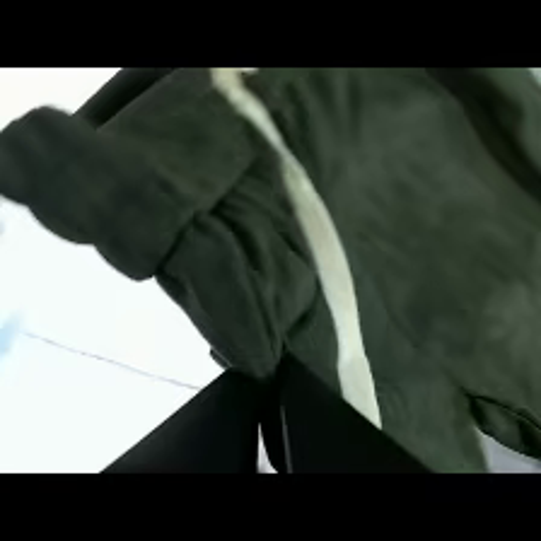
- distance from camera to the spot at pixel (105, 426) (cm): 35.0
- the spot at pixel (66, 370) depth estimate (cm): 33.8
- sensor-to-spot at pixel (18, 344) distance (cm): 32.6
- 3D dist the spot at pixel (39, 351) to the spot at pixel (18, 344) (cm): 1.2
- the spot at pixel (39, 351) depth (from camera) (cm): 33.1
